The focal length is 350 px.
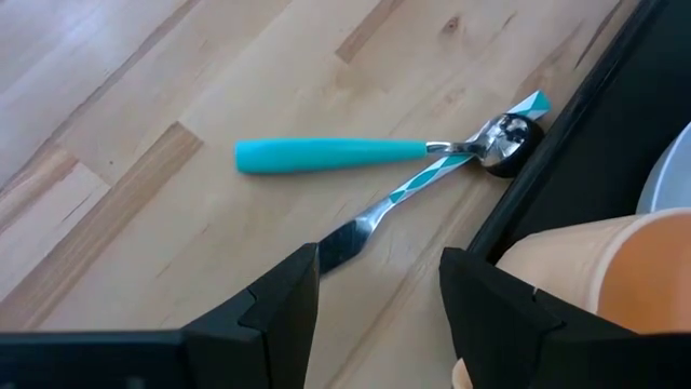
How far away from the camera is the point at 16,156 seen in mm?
201

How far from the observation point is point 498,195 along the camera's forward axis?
0.216 meters

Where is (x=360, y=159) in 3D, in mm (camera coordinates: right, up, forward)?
(7, 23, 206)

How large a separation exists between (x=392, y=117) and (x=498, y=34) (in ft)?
0.320

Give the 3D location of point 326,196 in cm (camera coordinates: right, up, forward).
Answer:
(-1.3, 0.1, 20.9)

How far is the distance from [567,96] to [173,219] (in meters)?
0.262

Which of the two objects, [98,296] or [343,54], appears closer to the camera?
[98,296]

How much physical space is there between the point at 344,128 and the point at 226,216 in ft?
0.291

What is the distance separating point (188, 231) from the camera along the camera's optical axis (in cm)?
20.0

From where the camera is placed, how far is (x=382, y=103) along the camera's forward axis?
22.1cm

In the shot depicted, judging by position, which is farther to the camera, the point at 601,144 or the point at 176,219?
the point at 601,144

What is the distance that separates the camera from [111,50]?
0.215 metres

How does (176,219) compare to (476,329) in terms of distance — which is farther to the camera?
(176,219)

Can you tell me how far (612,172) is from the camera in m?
0.223

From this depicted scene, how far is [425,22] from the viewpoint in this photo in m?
0.234

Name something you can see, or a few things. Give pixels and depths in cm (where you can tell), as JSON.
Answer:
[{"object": "cup", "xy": [605, 282]}, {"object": "teal-handled spoon", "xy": [323, 155], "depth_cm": 20.2}, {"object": "knife", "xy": [356, 233], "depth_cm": 20.3}]

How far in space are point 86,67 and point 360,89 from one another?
6.64 inches

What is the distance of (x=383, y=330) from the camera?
0.198 m
